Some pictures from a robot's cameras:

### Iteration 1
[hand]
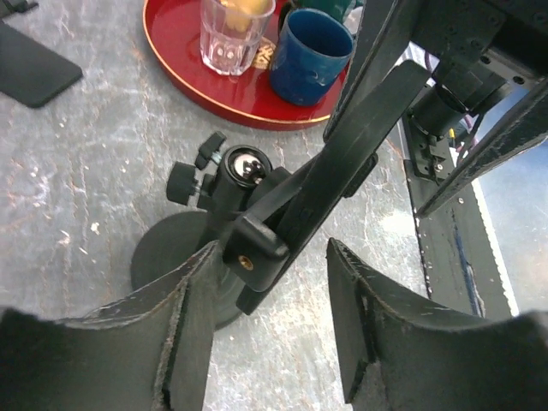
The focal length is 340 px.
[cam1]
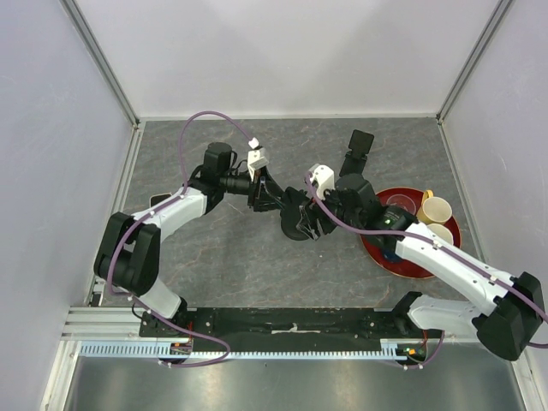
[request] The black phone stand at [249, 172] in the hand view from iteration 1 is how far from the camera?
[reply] 0.165 metres
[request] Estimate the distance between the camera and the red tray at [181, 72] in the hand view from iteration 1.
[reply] 0.410 metres

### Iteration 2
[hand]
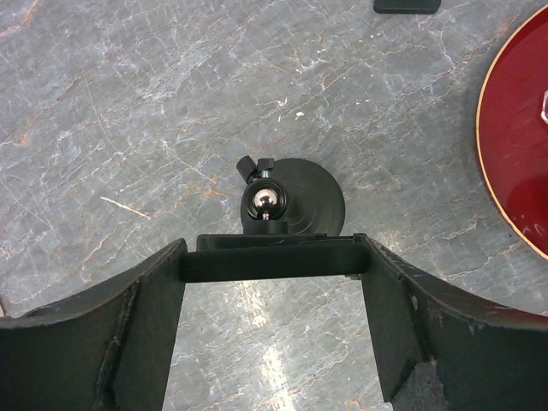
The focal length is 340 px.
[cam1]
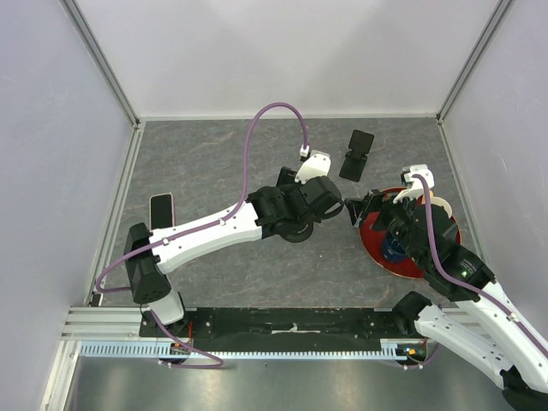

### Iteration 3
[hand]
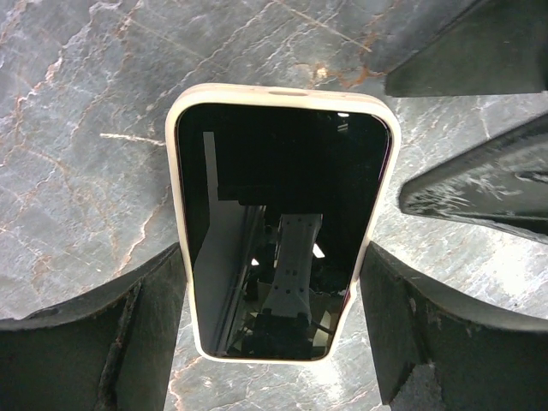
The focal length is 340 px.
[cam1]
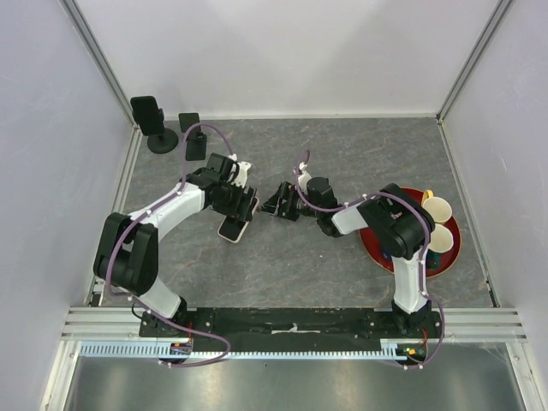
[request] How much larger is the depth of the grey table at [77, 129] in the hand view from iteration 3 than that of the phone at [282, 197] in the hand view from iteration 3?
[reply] 0.040 metres
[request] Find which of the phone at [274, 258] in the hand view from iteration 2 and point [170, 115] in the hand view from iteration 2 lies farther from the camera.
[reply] point [170, 115] in the hand view from iteration 2
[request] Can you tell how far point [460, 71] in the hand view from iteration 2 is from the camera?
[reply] 0.354 metres
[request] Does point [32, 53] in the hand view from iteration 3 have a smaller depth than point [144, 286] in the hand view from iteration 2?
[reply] nope
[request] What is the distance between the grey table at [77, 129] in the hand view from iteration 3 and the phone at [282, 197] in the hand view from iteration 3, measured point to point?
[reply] 0.114 metres
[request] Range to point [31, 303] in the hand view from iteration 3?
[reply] 0.194 metres
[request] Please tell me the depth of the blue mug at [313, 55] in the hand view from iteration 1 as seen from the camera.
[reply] 0.373 metres
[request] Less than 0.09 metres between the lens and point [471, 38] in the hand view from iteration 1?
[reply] nope
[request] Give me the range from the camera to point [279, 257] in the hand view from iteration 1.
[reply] 0.126 metres
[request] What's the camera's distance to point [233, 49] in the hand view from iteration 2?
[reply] 0.391 metres
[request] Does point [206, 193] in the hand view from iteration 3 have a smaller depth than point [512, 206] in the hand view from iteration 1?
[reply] yep
